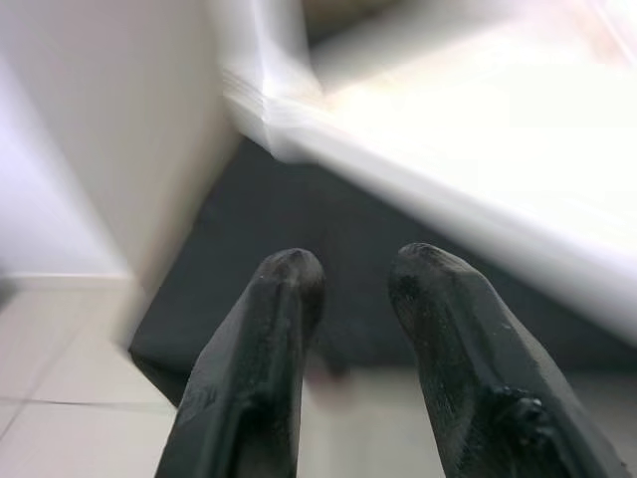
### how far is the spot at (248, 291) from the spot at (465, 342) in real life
3.8 cm.

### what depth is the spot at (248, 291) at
7.5 cm.

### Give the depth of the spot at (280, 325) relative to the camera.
6.7 cm.

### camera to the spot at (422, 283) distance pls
8.1 cm.

